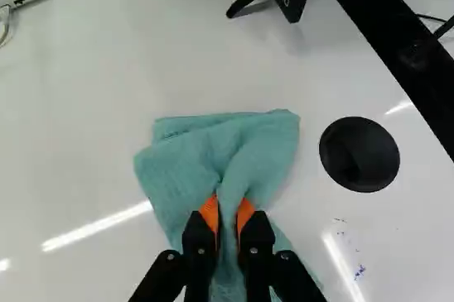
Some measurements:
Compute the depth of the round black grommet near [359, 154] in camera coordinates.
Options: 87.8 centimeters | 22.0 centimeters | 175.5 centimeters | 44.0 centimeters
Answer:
22.0 centimeters
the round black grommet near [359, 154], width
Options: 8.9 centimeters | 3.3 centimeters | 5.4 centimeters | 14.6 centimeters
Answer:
8.9 centimeters
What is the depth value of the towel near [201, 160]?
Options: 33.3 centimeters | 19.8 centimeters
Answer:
19.8 centimeters
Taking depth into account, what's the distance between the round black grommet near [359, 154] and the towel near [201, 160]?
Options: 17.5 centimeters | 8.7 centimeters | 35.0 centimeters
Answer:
17.5 centimeters
